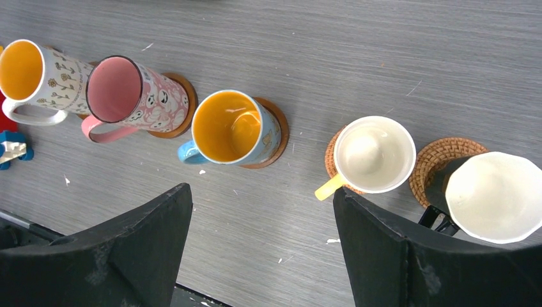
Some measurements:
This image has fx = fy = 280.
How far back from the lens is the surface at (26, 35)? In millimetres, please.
546 mm

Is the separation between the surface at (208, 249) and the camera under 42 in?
yes

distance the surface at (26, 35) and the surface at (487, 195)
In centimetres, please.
80.3 cm

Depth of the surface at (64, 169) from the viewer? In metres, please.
0.519 m

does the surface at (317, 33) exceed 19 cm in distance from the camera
yes

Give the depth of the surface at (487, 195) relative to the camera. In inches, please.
10.8 in

